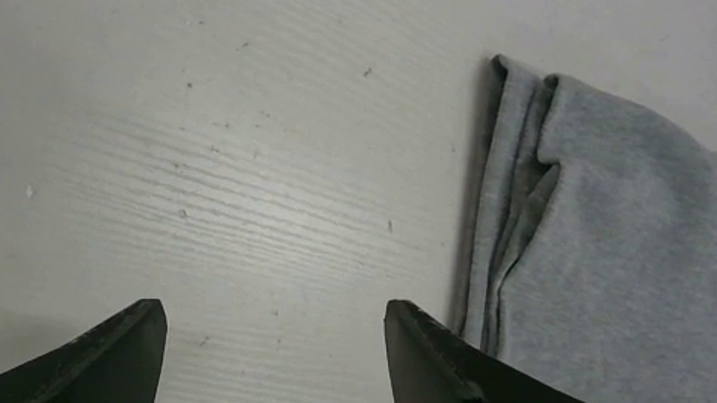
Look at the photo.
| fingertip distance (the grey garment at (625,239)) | 222 millimeters |
